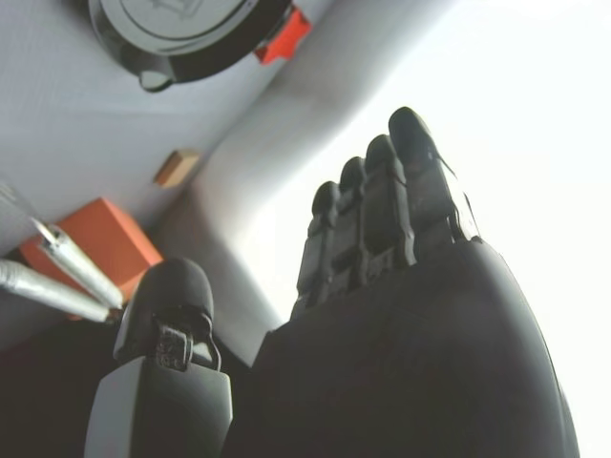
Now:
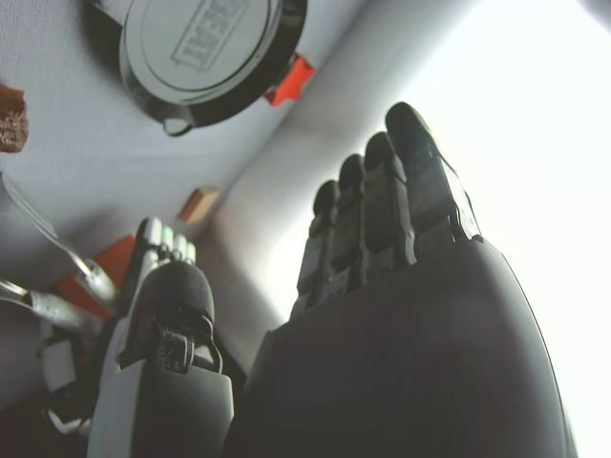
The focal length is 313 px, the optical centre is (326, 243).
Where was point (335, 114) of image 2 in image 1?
[330, 78]
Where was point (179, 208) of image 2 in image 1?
[155, 171]
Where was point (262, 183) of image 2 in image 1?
[245, 149]
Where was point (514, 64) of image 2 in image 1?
[523, 42]
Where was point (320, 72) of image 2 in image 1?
[316, 29]
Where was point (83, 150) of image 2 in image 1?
[44, 102]
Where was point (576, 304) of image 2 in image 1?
[550, 291]
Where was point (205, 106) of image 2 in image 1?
[188, 58]
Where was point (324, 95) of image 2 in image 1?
[319, 56]
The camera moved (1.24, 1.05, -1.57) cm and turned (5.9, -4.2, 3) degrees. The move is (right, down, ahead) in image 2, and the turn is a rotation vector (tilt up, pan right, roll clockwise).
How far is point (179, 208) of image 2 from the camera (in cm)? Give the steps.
Same point in image 1: (155, 171)
Lens distortion: small
Corrected for the turn = (155, 171) rotated by (-5.9, 4.2, -3) degrees = (184, 214)
Disparity in y = 214 - 208 = 6 px, too small to triangulate
Depth by eye ≈ 44.3 cm
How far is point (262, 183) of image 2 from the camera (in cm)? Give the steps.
Same point in image 1: (245, 149)
Lens distortion: small
Corrected for the turn = (245, 149) rotated by (-5.9, 4.2, -3) degrees = (267, 188)
Disparity in x = 267 - 262 = 5 px, too small to triangulate
Depth by eye ≈ 50.1 cm
